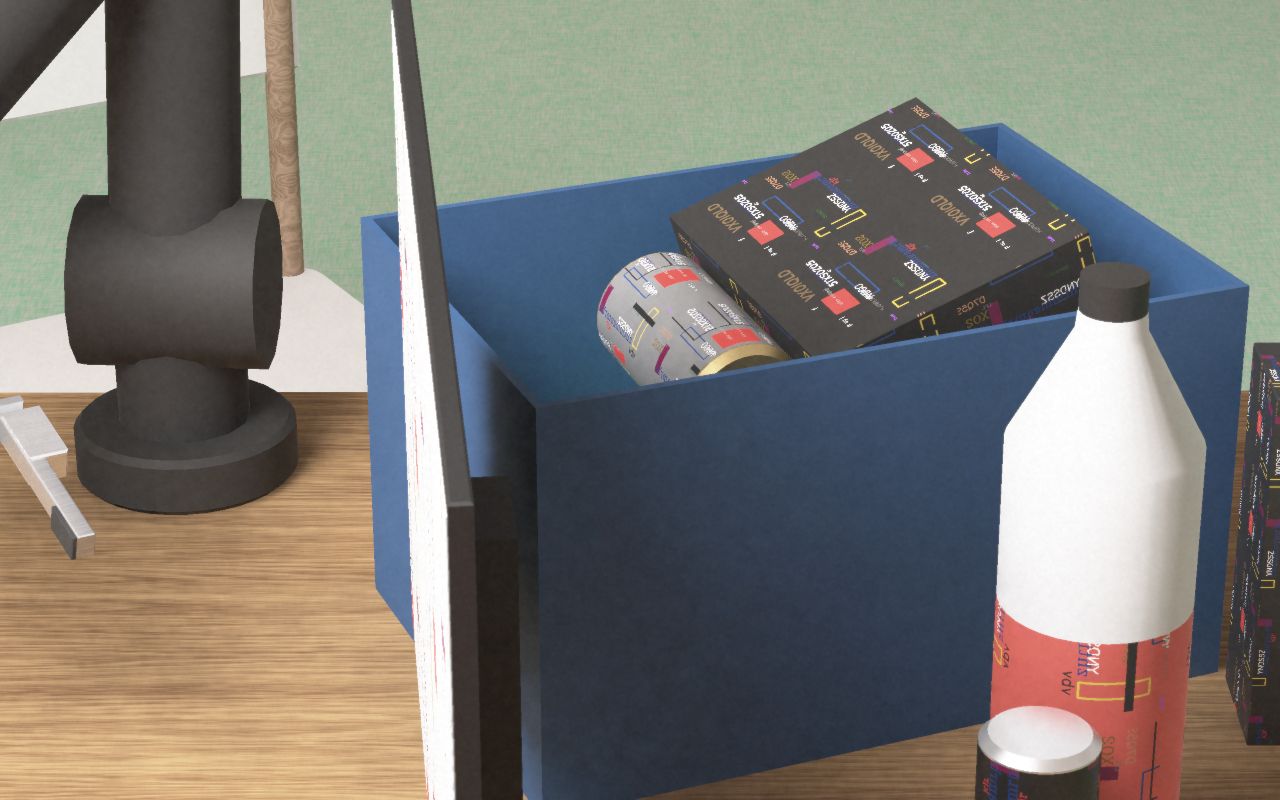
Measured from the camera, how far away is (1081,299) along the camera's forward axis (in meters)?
1.394

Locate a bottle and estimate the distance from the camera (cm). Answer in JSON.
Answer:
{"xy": [1103, 540], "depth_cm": 139.7}

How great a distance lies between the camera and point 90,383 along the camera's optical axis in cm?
289.7

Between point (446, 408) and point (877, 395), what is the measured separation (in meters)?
0.555

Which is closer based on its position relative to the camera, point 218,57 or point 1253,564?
point 1253,564

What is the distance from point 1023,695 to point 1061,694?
0.020m

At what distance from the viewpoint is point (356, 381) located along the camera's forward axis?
2.900m

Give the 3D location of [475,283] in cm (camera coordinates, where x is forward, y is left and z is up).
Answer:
(174.2, 8.8, 6.2)

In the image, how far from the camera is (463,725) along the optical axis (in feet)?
3.284

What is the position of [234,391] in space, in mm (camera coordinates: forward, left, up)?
(1894, 236, 5)

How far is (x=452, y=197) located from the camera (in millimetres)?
4593

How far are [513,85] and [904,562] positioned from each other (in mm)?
3491

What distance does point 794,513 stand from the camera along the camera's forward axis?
1566 millimetres

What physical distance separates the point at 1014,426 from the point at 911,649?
0.770 feet

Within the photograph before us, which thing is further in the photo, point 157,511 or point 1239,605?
point 157,511

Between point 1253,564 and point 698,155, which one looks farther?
point 698,155

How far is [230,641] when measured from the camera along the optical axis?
1.742 metres

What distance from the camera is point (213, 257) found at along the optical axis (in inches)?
72.30
